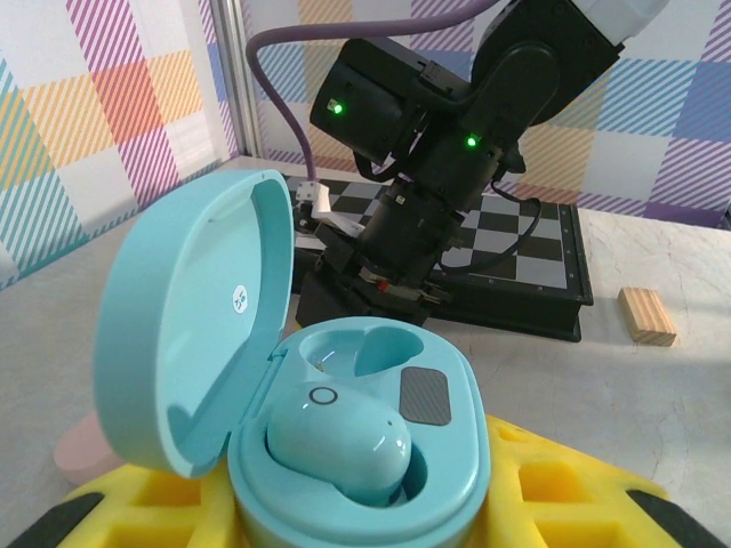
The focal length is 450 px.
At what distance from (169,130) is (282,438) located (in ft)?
2.29

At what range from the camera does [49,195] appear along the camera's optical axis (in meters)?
0.52

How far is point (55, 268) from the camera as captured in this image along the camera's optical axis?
1.609 ft

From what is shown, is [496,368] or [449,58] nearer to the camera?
[496,368]

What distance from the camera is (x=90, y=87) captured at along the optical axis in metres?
0.54

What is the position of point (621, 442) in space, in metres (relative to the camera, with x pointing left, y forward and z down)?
(-0.175, 0.295, 0.111)

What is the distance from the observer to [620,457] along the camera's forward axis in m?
0.29

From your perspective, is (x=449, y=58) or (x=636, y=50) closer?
(x=636, y=50)

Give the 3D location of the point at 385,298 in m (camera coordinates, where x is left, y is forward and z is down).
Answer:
(-0.017, 0.288, 0.015)

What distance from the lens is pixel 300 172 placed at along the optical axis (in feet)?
2.24

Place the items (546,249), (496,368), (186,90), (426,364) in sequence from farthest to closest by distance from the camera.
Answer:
1. (186,90)
2. (546,249)
3. (496,368)
4. (426,364)

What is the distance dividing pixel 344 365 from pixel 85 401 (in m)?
0.33

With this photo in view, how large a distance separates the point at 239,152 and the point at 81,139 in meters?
0.30

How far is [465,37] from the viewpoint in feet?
1.97

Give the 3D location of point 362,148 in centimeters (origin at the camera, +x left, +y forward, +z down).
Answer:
(-0.2, 29.3, -8.3)

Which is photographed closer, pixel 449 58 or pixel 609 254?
pixel 609 254

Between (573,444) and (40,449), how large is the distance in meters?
0.36

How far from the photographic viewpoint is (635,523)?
0.178 feet

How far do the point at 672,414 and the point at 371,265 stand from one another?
9.38 inches

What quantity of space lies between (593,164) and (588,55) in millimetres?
443

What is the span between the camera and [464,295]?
0.38m

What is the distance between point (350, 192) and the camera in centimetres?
52.8

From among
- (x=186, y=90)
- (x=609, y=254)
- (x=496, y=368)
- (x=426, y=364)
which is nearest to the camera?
(x=426, y=364)
